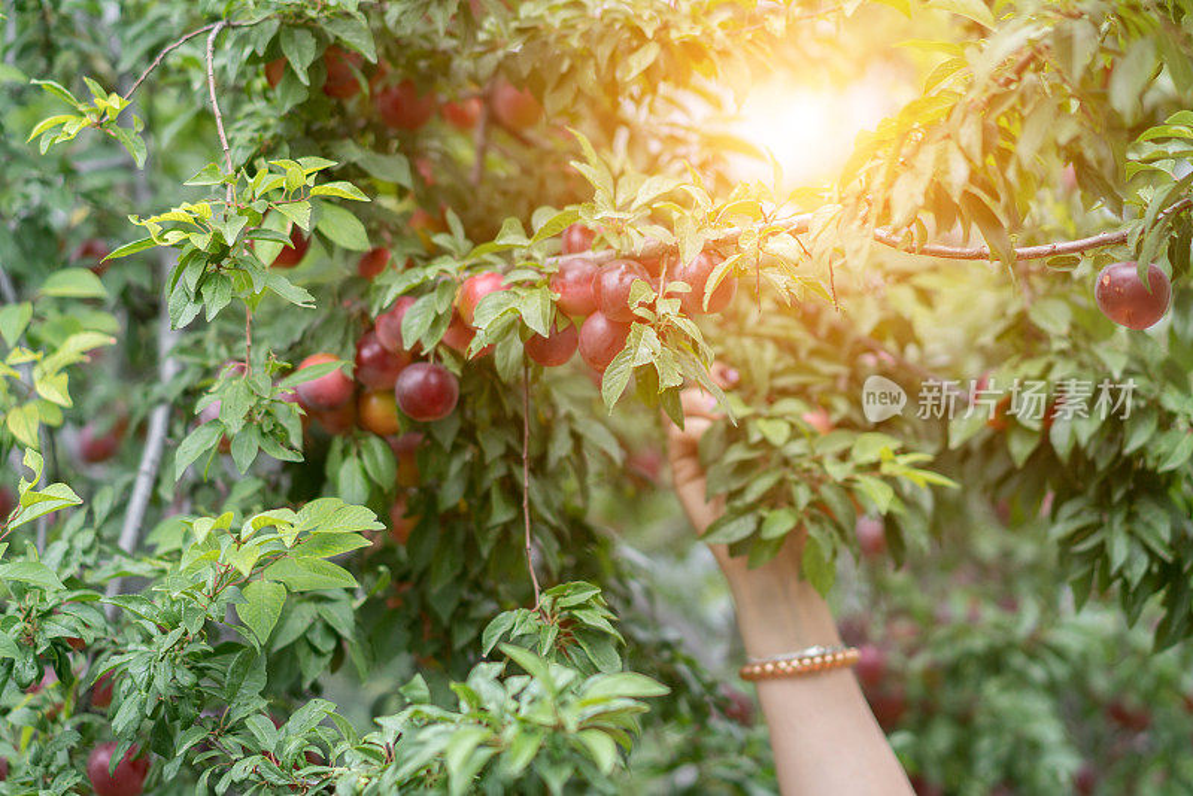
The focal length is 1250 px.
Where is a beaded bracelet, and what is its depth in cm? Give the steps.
Position in the image: (800, 662)
Edge pixels: (738, 673), (856, 655)
Size in the image = √((856 - 738)² + (673 - 655)²) = 119 px
Physical size ≈ 6.3 cm
Distance from the camera = focal length × physical size / size in the image = 1250 × 6.3 / 119 = 66.2 cm
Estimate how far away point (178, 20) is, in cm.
69.8
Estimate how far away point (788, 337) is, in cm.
74.5
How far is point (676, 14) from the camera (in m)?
0.628
